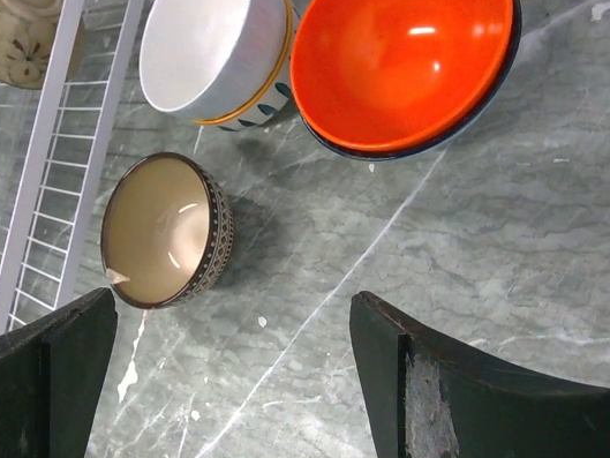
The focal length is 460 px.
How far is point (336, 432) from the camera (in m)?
0.285
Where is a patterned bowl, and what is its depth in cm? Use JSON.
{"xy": [4, 12], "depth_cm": 34.4}
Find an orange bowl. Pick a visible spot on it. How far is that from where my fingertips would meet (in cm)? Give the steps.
Where the fingertips would meet: pixel (240, 293), depth: about 14.9 cm
Orange bowl: pixel (398, 52), depth: about 25.5 cm
Forward = object depth - fingertip depth = 25.5 - 14.9 = 10.6 cm
Right of the fingertips: about 8.7 cm
Down from the fingertips: about -12.4 cm
Total distance = sqrt(forward^2 + right^2 + down^2) = sqrt(10.6^2 + 8.7^2 + (-12.4)^2) = 18.5 cm
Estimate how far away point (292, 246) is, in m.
0.323
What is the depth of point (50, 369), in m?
0.093
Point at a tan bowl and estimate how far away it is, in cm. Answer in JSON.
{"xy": [167, 222], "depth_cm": 37.0}
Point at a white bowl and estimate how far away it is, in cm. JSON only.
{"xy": [213, 35], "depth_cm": 29.9}
